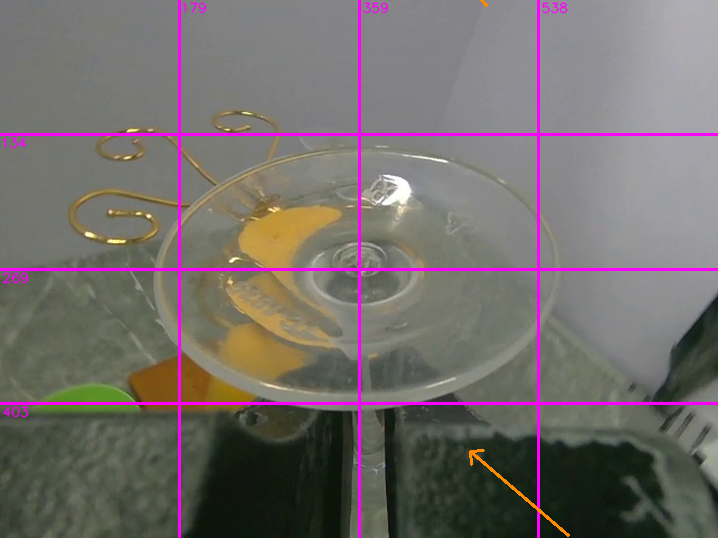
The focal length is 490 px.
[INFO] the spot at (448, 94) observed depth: 100.5 centimetres
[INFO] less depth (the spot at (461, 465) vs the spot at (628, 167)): the spot at (461, 465)
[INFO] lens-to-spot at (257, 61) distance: 70.8 centimetres
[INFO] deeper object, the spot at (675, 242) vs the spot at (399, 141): the spot at (399, 141)
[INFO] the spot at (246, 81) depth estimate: 71.8 centimetres
